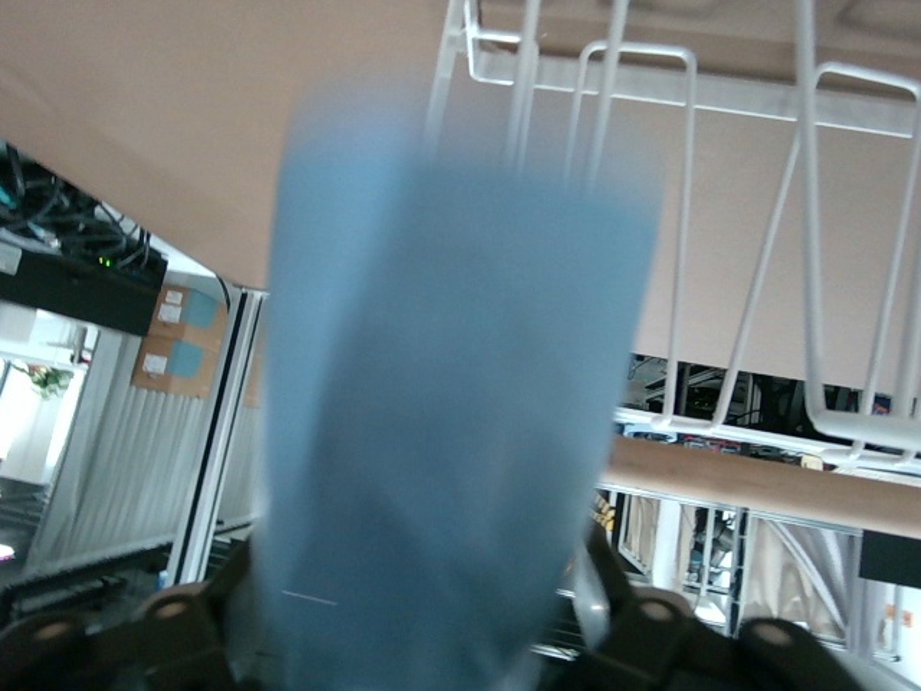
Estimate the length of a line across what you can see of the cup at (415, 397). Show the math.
Physical size ≈ 5.7 cm
Opposite edges: (267, 384), (614, 415)
Size in the image = sqrt((614 - 267)^2 + (415 - 384)^2) = 348 px
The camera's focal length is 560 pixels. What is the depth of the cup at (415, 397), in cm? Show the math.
Depth = focal length * physical size / size in the image = 560 * 5.7 / 348 = 9.2 cm
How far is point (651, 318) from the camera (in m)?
0.646
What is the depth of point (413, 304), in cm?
8.5
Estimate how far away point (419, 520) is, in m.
0.090
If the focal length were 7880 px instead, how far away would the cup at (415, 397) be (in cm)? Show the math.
Depth = focal length * physical size / size in the image = 7880 * 5.7 / 348 = 129.1 cm
